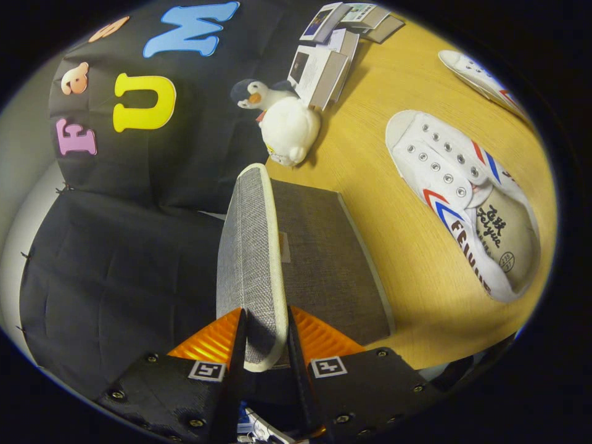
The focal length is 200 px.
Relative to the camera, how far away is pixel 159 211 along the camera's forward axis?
0.922 m

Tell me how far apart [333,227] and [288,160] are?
0.263 metres

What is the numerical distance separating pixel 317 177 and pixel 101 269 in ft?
3.252

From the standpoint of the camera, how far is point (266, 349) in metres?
0.103

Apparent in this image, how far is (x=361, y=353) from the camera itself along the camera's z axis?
0.070m

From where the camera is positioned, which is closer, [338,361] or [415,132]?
[338,361]

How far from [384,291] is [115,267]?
1012mm

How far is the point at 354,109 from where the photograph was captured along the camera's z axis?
12.56 inches

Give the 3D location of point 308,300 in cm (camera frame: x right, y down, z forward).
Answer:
(1.4, 8.5, 17.8)

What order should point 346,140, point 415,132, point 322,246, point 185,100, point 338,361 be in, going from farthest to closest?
point 185,100
point 346,140
point 322,246
point 415,132
point 338,361

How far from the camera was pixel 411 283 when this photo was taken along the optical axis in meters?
0.217

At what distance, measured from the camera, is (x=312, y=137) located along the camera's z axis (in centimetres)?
40.6

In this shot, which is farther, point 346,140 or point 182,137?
point 182,137

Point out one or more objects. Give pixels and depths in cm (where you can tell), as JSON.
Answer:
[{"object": "white canvas shoe", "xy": [464, 203]}, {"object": "black cloth wall", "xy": [121, 271], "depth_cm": 62.8}, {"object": "grey box", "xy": [328, 259], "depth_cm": 23.2}, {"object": "wooden table", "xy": [405, 246], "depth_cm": 23.5}, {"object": "white plush duck", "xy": [285, 120], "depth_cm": 38.9}]

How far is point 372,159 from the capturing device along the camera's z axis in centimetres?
29.4

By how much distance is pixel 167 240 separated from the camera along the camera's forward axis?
845mm

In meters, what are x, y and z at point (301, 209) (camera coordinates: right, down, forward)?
(0.007, -0.019, 0.271)

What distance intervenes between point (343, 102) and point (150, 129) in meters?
0.794
